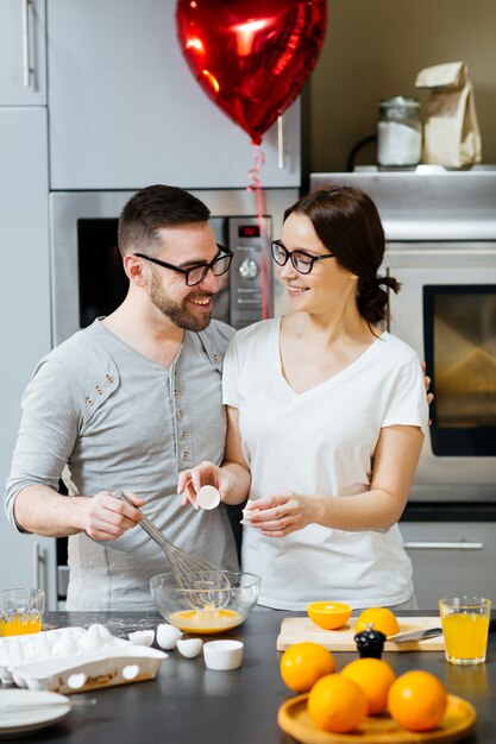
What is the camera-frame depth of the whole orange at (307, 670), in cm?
251.7
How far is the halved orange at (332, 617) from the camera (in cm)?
282.4
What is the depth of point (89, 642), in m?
2.647
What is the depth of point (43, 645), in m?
2.648
